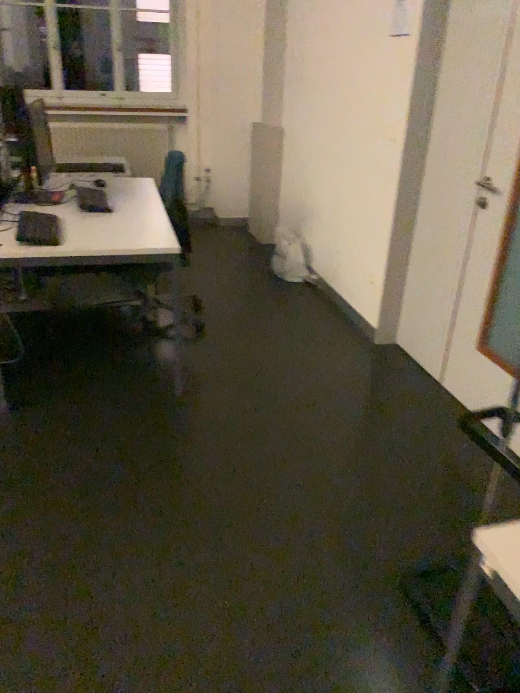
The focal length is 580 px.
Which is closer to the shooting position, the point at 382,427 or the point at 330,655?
the point at 330,655

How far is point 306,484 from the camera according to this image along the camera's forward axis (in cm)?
216

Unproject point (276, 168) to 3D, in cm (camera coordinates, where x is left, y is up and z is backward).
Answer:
(-14, 142, -477)

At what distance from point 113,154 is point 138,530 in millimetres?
3596

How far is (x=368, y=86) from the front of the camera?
316 centimetres

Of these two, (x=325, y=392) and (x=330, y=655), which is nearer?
(x=330, y=655)

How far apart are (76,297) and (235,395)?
1532mm

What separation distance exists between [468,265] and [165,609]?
1.89 m

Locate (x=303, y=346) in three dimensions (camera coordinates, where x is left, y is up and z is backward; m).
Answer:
(-0.25, -0.04, -3.24)

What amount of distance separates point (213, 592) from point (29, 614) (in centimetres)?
52

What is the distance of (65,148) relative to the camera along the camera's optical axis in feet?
14.5

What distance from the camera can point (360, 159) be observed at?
332 cm

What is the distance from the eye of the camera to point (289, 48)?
14.2 feet

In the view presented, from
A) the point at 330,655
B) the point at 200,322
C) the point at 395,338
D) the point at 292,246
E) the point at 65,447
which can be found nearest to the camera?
the point at 330,655

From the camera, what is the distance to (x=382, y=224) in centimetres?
314

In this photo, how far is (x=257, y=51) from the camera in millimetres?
4934

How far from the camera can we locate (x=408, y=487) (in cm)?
217

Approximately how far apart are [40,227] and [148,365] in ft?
2.82

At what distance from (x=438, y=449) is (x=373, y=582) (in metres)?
0.81

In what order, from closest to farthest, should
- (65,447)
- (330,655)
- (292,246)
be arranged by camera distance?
(330,655) → (65,447) → (292,246)

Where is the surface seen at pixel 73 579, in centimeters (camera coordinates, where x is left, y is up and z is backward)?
(56, -72, -172)

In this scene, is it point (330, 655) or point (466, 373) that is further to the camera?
point (466, 373)

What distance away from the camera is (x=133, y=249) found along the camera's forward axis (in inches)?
96.7
